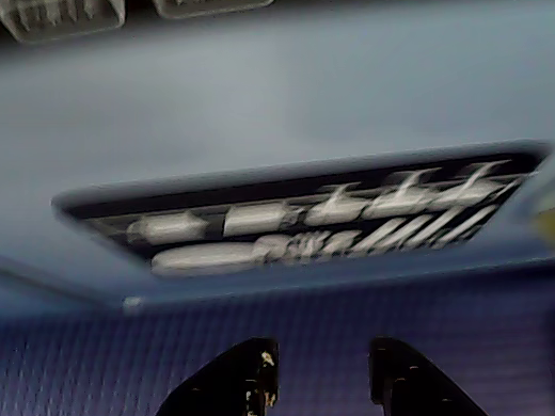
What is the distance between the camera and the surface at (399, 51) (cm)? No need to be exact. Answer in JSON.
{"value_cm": 13}
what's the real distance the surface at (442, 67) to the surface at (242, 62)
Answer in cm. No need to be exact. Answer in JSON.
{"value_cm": 4}
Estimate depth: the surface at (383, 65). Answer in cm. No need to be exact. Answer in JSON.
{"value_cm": 14}
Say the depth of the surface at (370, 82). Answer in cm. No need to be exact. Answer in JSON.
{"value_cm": 14}
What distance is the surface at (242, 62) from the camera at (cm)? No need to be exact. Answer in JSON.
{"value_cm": 13}
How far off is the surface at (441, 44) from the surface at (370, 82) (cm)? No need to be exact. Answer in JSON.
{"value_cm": 2}
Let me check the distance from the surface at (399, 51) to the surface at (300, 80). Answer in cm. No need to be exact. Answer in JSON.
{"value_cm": 2}
